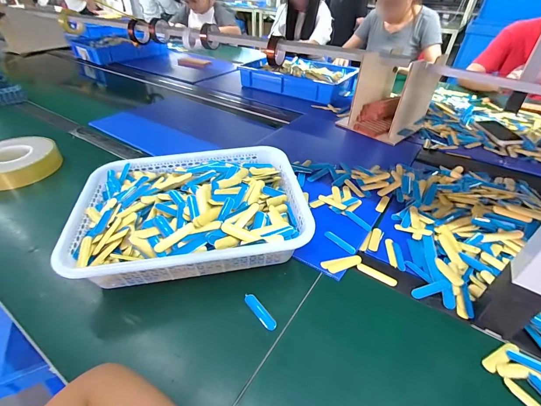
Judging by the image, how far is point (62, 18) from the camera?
1539mm

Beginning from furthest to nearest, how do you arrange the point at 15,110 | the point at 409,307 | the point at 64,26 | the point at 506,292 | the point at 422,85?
the point at 64,26, the point at 15,110, the point at 422,85, the point at 409,307, the point at 506,292

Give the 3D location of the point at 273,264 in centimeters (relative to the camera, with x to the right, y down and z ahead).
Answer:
(0.5, 9.8, 45.9)

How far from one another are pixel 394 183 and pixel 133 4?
197.6cm

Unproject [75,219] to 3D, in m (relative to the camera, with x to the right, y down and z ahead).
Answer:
(-0.296, 0.026, 0.435)

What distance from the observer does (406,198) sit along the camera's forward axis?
0.603m

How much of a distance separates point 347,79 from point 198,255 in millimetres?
1065

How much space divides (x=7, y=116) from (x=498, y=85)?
1812mm

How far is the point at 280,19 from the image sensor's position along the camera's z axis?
1.862 m

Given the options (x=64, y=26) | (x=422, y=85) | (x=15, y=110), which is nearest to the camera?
(x=422, y=85)

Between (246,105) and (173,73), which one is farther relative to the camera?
(173,73)

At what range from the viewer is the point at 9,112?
1.004 meters

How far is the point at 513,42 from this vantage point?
1307 mm

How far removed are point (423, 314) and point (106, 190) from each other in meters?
0.562

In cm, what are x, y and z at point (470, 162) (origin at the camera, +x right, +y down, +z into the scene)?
(53.7, -10.7, 77.0)

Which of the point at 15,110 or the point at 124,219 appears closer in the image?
the point at 124,219

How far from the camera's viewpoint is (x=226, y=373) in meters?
0.344

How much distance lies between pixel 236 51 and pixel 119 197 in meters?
2.043

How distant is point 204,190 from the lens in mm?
458

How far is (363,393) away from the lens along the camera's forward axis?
0.332 metres

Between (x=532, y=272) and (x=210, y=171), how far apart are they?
18.59 inches

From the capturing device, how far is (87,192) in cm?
49.0

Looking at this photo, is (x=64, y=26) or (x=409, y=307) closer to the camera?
(x=409, y=307)
